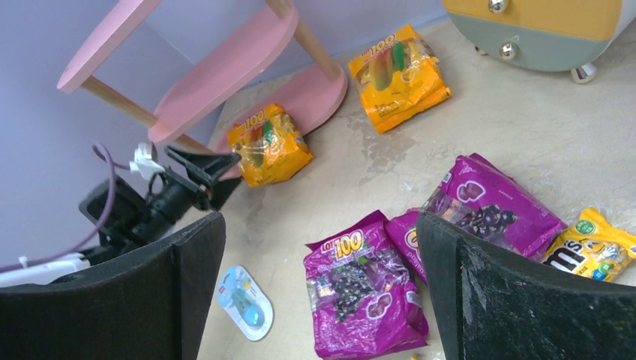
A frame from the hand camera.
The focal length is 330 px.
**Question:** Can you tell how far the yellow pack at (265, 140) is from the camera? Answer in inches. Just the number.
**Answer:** 24.2

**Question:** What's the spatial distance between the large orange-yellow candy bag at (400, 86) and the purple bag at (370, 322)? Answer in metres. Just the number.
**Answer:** 0.353

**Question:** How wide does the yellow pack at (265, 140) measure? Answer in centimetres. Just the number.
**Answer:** 13.3

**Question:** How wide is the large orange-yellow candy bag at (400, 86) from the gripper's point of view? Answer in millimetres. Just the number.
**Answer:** 131

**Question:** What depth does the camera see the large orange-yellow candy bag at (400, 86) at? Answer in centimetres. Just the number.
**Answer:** 51.8

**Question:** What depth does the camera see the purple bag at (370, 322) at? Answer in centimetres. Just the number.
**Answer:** 38.6

